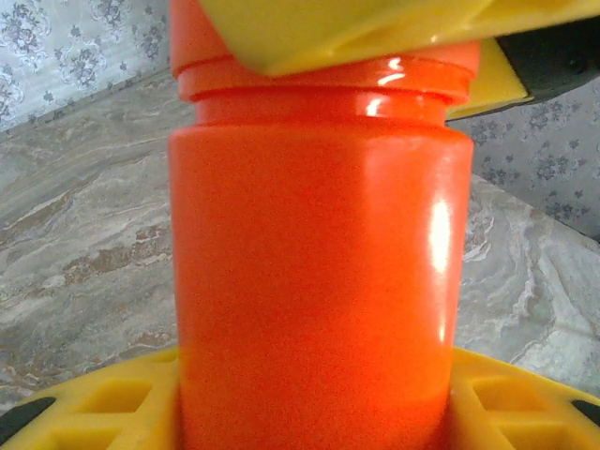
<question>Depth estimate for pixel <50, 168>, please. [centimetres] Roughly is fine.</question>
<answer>41 centimetres</answer>
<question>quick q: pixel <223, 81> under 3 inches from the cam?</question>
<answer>yes</answer>
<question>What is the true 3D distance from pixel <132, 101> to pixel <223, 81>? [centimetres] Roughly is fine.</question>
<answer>53 centimetres</answer>
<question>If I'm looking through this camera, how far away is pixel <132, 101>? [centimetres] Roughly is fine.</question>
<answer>51 centimetres</answer>
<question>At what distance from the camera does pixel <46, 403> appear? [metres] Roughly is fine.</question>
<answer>0.06 metres</answer>
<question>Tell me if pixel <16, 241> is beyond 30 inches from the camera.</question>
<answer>no</answer>
